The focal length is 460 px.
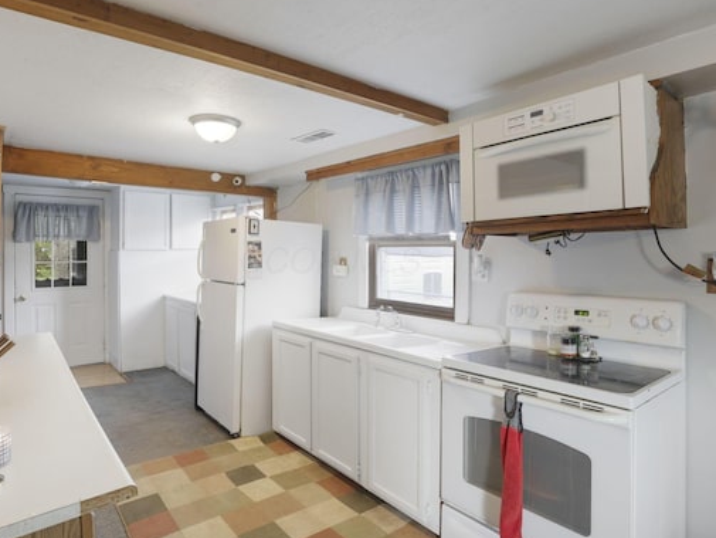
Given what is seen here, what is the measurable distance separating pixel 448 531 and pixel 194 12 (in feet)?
7.63

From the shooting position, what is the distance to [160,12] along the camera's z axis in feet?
4.80

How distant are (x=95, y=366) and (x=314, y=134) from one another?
4146mm

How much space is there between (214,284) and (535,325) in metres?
2.37

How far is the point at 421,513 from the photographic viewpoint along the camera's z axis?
226 cm

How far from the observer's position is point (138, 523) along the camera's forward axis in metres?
2.25

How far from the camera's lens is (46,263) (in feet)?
16.7

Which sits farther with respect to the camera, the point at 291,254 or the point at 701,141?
the point at 291,254

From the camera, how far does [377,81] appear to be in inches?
83.3

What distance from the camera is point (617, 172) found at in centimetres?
170

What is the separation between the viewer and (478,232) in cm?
217

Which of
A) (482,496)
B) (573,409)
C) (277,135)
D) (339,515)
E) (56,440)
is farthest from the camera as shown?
(277,135)

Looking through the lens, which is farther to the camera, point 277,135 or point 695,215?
point 277,135

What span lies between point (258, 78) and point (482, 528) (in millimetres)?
2185

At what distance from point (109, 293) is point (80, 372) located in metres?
0.95

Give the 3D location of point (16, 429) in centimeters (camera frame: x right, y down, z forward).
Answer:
(-99, 46, 128)

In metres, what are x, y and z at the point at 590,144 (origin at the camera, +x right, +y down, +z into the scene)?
(0.86, -0.47, 1.76)

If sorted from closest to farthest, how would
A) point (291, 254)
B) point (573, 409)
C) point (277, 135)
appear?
point (573, 409)
point (277, 135)
point (291, 254)

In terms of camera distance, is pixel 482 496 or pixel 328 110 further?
pixel 328 110

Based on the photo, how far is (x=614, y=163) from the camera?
1.70m

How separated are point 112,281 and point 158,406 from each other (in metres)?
2.00

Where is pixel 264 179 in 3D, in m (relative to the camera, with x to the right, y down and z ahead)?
(-0.87, -0.82, 4.15)

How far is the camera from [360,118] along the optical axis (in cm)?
267
